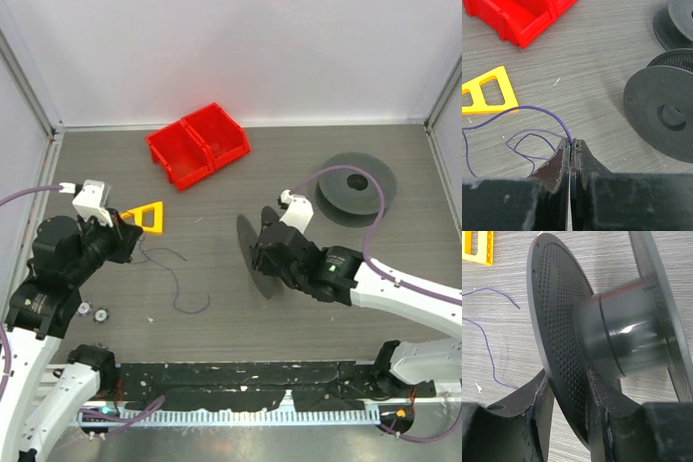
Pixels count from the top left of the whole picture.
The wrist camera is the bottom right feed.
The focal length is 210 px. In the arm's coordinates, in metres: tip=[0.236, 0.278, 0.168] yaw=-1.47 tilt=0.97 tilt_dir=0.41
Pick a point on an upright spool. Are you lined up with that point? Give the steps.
Upright spool: at (561, 327)
Where the gripper would land if lowered straight down: (618, 361)
Offset right in the image ≈ 0.000 m
Offset up in the image ≈ 0.029 m
Image right, in the arm's axes = (cos(yaw), sin(yaw)) = (cos(-1.47), sin(-1.47)) = (0.101, -0.995)
Image up, in the arm's axes = (-sin(yaw), cos(yaw)) = (0.995, 0.101)
Move = offset right · image right + offset up · image up = 0.000 · (0.101, -0.995) + 0.029 · (0.995, 0.101) = (0.029, 0.003) m
New position = tip + move = (0.236, 0.278) + (0.029, 0.003) = (0.265, 0.281) m
Length of the move = √(0.029² + 0.003²) = 0.029 m
Lined up (within 0.02 m)? 0.029 ≥ 0.02, so no
